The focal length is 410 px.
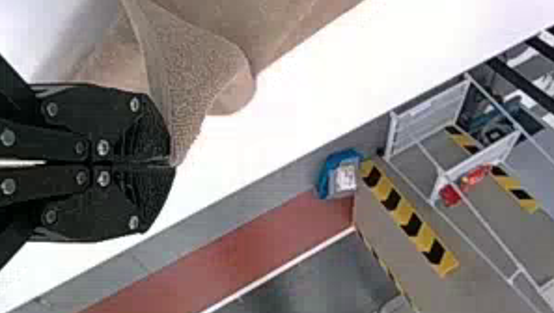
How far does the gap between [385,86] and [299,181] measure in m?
1.726

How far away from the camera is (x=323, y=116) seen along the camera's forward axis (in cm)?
54.3

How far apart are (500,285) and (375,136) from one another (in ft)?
3.337

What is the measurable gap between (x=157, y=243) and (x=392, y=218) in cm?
127.0

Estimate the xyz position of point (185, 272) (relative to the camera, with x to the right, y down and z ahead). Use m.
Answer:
(-0.521, 0.673, 2.376)

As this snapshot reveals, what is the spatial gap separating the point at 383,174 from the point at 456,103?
2.007 ft

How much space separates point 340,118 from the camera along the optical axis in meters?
0.563

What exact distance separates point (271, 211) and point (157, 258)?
659mm

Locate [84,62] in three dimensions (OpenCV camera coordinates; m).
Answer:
(-0.151, -0.074, 0.332)

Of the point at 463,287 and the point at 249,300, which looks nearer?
the point at 463,287

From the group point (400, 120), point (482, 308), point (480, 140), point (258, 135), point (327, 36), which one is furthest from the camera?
point (480, 140)

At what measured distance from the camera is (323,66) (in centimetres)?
47.4

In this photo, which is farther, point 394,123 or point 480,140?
point 480,140

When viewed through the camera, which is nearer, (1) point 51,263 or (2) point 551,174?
(1) point 51,263

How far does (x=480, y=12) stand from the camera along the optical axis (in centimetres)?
54.8

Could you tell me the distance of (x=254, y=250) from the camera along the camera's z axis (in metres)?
2.608

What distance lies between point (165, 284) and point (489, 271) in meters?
1.766

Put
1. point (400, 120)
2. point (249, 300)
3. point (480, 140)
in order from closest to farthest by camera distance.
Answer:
point (400, 120) < point (480, 140) < point (249, 300)

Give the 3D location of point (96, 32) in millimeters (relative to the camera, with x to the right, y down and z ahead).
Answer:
(-138, -95, 322)

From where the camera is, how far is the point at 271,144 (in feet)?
1.736

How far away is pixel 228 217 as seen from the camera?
2.177 meters

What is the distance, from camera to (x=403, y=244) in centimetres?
233.6

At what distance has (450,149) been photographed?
2.413 m
